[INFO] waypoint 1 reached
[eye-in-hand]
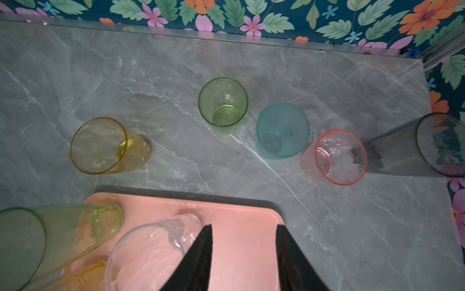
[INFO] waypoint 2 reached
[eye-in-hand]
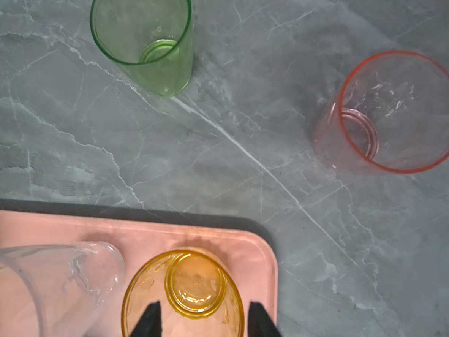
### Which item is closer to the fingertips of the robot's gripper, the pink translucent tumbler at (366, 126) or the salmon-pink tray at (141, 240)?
the salmon-pink tray

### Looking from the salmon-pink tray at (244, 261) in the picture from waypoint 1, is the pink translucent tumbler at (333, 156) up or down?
up

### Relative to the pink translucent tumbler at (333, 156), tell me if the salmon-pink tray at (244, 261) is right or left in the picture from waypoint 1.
left

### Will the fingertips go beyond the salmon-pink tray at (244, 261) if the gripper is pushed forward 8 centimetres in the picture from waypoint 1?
no

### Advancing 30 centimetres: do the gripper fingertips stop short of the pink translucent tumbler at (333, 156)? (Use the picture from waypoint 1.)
no

